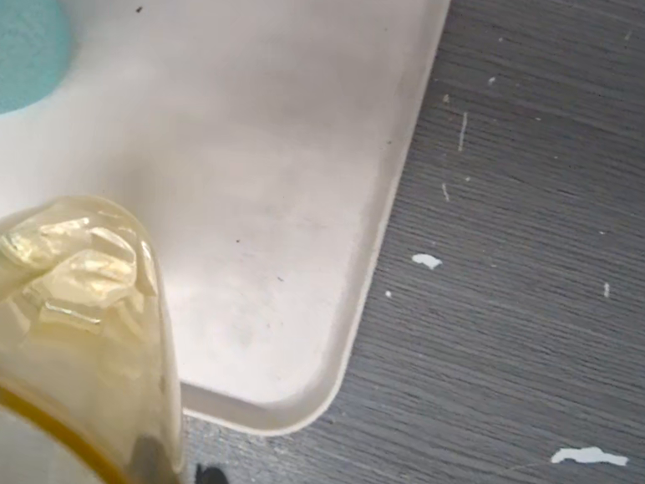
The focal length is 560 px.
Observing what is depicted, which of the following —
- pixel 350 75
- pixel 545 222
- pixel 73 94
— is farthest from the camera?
pixel 545 222

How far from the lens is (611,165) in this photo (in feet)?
0.92

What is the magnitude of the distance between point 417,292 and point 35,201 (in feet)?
0.58

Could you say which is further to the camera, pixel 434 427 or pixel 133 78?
pixel 434 427

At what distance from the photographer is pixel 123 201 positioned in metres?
0.24

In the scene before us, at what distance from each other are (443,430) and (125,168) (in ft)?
0.60

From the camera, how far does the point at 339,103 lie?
0.825 feet

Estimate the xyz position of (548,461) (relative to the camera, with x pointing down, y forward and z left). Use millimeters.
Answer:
(91, 296, -97)

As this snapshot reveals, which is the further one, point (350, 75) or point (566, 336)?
point (566, 336)

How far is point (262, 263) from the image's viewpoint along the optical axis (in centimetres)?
25.6

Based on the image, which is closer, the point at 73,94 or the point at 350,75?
the point at 73,94

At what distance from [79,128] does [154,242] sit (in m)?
0.06

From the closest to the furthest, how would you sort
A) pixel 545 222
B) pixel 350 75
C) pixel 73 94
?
1. pixel 73 94
2. pixel 350 75
3. pixel 545 222

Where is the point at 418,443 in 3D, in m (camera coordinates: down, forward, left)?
(0.084, 0.285, -0.040)

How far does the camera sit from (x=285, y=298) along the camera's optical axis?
260 millimetres

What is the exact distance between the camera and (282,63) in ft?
0.80

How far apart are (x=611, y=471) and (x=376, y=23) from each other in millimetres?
218

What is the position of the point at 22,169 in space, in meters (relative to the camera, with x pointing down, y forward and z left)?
(-0.029, 0.227, 0.134)

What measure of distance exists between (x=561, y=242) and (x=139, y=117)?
197mm

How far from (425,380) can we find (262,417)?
76 mm

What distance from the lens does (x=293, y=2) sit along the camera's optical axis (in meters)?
0.24

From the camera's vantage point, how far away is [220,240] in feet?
0.82

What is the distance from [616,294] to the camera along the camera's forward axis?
0.29 m
